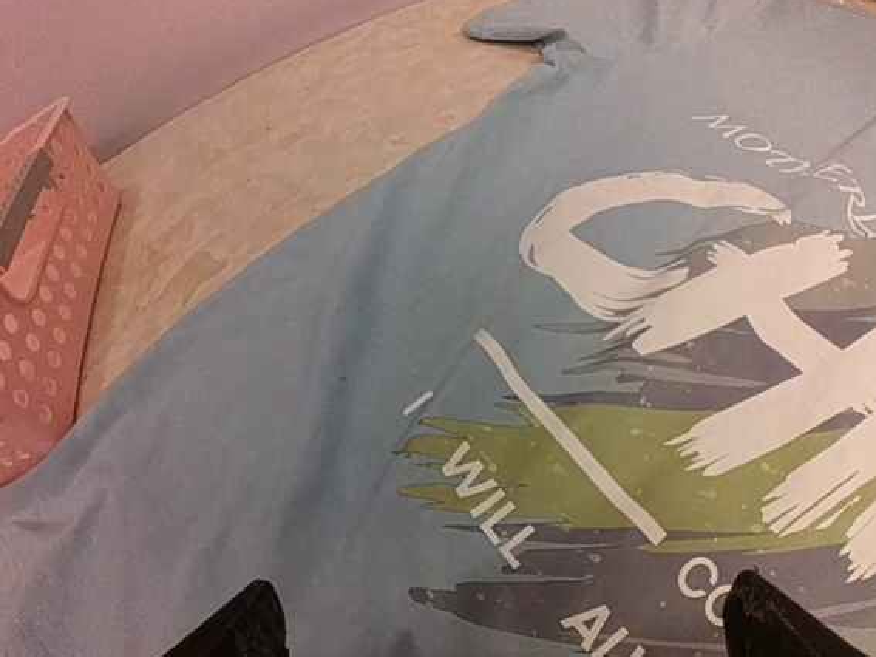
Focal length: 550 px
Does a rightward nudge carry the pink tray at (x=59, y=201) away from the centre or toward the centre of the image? toward the centre
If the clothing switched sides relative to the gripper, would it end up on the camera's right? no
